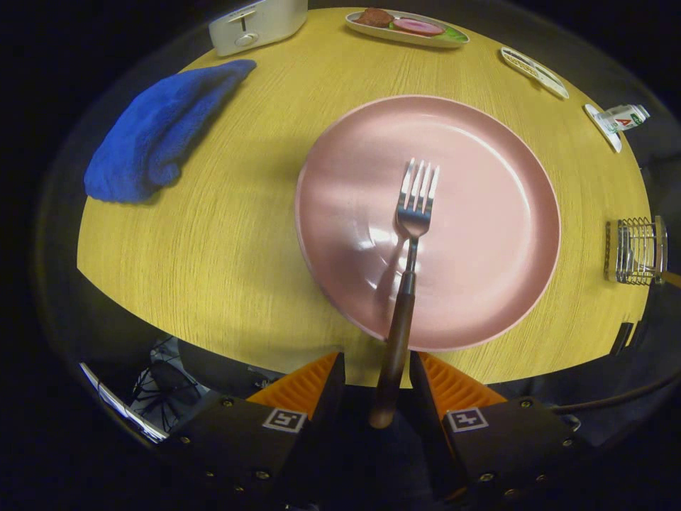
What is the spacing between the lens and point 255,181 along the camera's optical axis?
0.17 meters

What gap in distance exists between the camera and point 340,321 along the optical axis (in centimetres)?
16.8

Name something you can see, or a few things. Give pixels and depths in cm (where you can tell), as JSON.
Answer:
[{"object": "white toaster", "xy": [257, 25]}, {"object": "wooden handle", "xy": [676, 282]}, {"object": "blue cloth", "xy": [152, 134]}, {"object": "fork", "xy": [416, 206], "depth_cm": 15.7}, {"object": "round wooden table", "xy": [227, 241], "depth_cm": 17.1}, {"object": "pink plate", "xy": [489, 213], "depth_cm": 15.8}]

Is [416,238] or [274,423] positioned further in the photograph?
[416,238]

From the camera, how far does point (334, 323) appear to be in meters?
0.17

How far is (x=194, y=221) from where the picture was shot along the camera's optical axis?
0.559 feet

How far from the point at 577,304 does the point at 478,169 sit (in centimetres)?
22.8

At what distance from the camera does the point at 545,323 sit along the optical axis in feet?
0.54

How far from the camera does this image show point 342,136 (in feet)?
0.47

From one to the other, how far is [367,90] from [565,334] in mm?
386

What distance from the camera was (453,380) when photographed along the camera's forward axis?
0.304 feet

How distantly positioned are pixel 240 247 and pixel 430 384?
16.5cm

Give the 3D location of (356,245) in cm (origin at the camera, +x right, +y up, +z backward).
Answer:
(1.1, 0.8, -15.9)

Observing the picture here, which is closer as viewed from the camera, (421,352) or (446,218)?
(421,352)

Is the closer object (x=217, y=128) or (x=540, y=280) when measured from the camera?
(x=540, y=280)

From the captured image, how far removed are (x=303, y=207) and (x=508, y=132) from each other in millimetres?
184

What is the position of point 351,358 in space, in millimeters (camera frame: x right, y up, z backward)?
(6, -92, -167)

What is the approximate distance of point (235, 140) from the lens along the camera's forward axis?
6.72 inches
